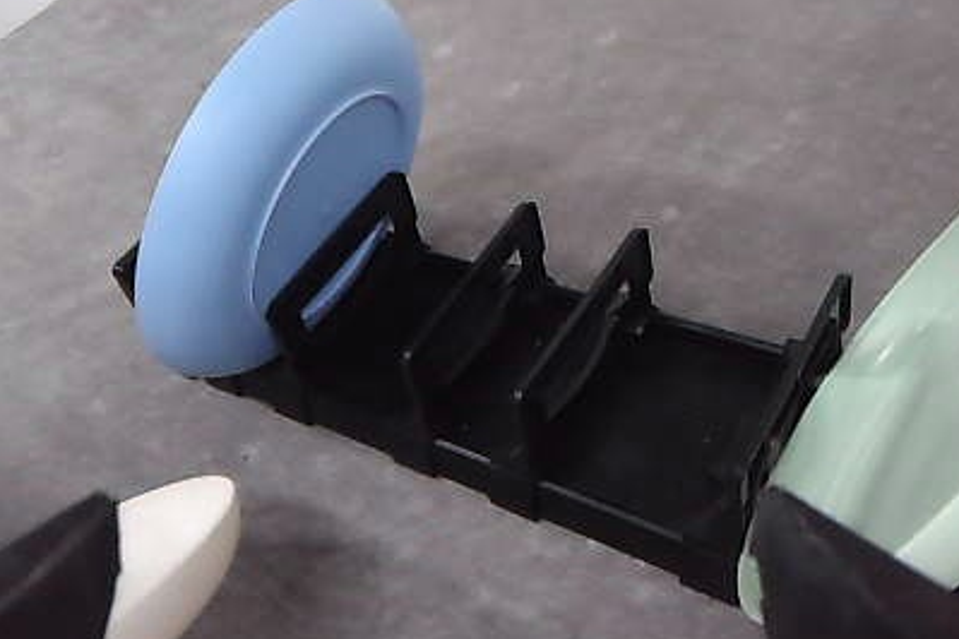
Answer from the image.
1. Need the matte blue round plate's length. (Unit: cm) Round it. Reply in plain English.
Tip to tip, the matte blue round plate measures about 18 centimetres.
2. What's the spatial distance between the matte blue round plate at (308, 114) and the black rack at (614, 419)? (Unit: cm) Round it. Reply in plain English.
Measured point to point, the matte blue round plate at (308, 114) and the black rack at (614, 419) are 19 centimetres apart.
